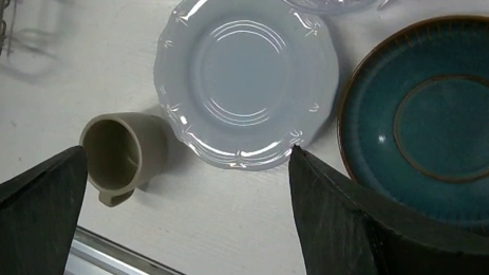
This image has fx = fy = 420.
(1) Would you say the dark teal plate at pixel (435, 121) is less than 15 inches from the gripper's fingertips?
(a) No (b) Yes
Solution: b
